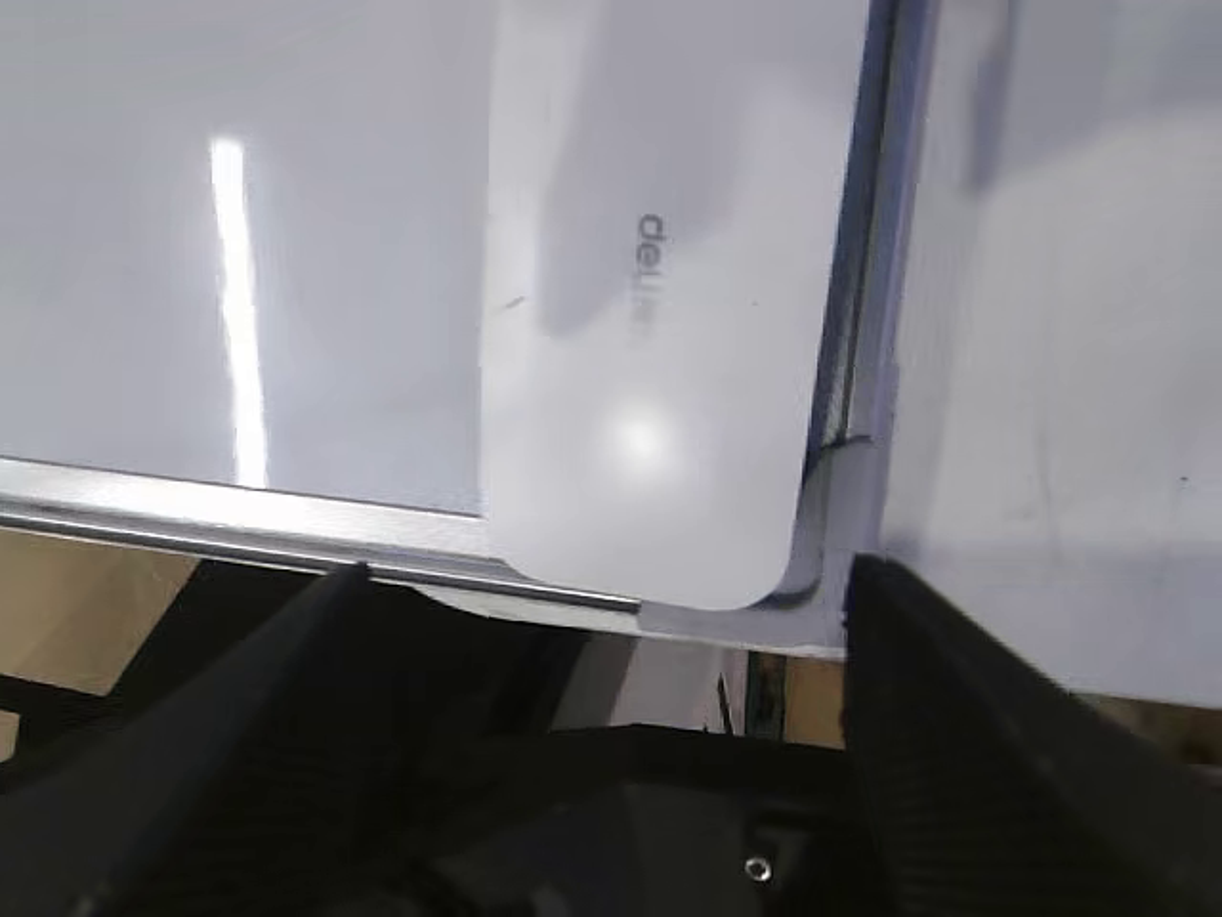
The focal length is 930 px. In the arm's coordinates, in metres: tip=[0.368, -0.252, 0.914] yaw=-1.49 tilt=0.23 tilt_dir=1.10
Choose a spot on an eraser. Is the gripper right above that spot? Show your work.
Eraser: pixel (657, 325)
Spot straight below the gripper: (659, 470)
Error right in the picture ≈ -0.001 m
Error up in the picture ≈ 0.027 m
Picture right, in the arm's axes = (cos(yaw), sin(yaw)) = (cos(-1.49), sin(-1.49)) = (0.081, -0.997)
Picture up, in the arm's axes = (-sin(yaw), cos(yaw)) = (0.997, 0.081)
Move = error right × picture right + error up × picture up = -0.001 × (0.081, -0.997) + 0.027 × (0.997, 0.081) = (0.027, 0.003) m
Goal = tip + move = (0.368, -0.252) + (0.027, 0.003) = (0.395, -0.249) m
Length of the move = √(0.027² + 0.003²) = 0.027 m
Lined up (within 0.02 m)? 0.027 ≥ 0.02, so no
